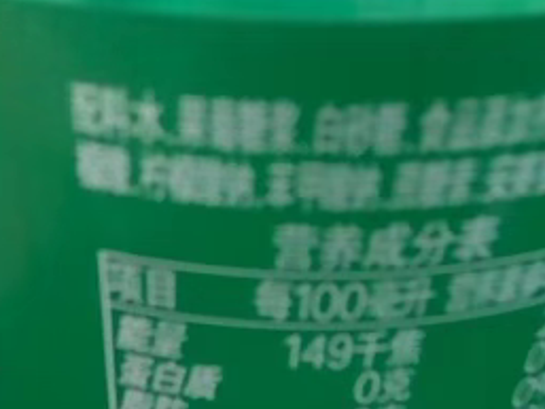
The surface at column 512, row 246 lies at roughly 51 mm from the camera.
The surface at column 151, row 145 has a depth from the camera of 43 mm.
The range from the camera to the surface at column 372, row 18 is 40 mm.
The depth at the surface at column 416, row 62 is 41 mm.
A string stretched from the surface at column 238, row 187 to the surface at column 372, row 18 would measure 11 mm.
